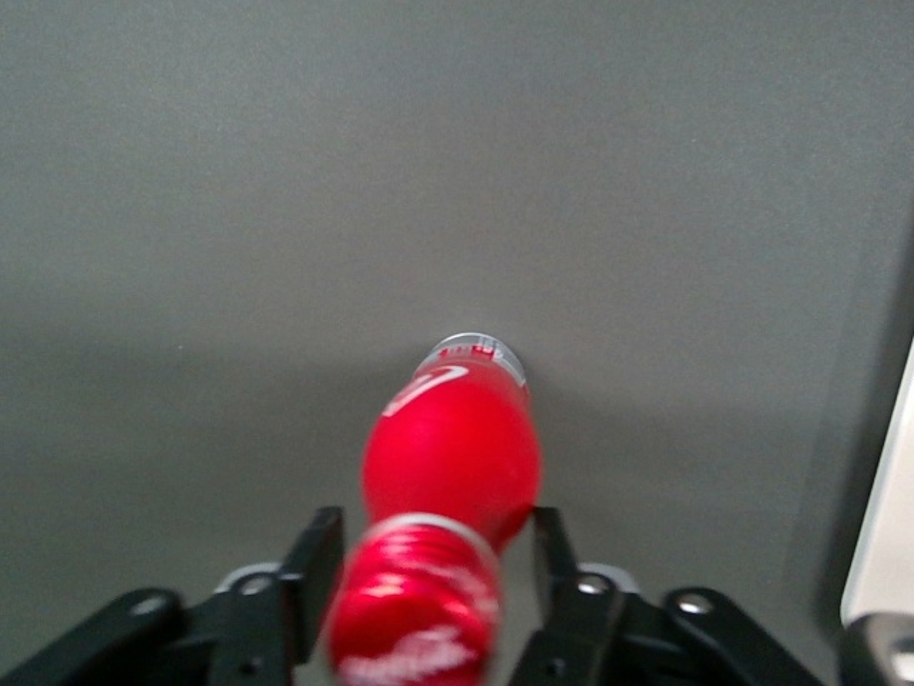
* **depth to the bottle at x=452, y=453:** 14.2 cm
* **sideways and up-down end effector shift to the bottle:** right by 0.7 cm and up by 2.7 cm
